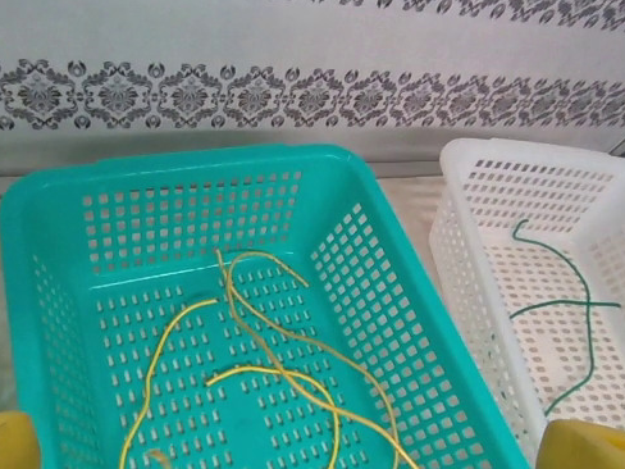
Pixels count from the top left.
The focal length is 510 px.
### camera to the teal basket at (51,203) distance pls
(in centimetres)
31.1 cm

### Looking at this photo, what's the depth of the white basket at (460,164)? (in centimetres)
46.4 cm

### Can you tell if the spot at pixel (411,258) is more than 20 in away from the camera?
nope

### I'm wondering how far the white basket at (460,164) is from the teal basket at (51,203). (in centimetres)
33.7 cm

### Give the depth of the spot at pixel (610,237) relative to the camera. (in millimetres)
551 mm

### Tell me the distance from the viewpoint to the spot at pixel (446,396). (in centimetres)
33.5 cm

